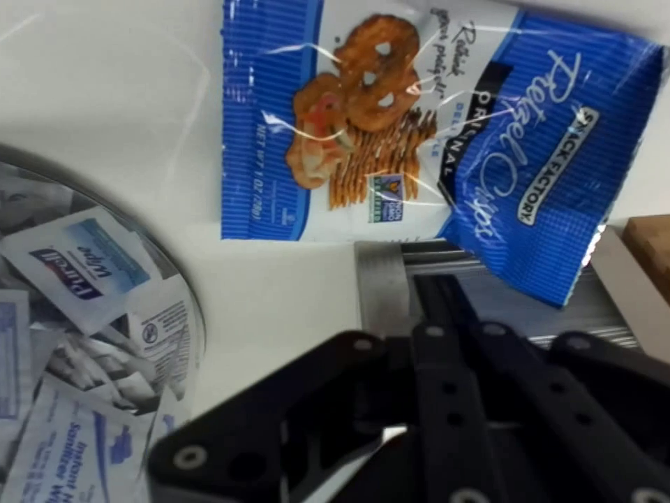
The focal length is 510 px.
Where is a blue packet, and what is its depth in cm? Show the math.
Position in the image: (433, 121)
Edges: (223, 93), (626, 174)
Span in the image = √((626 − 223)² + (174 − 93)²) = 411 px
Real span ≈ 16.1 cm
Depth = focal length × real span / span in the image = 510 × 16.1 / 411 = 20.0 cm
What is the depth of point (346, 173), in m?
0.222
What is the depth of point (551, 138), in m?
0.213
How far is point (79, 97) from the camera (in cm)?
21.9
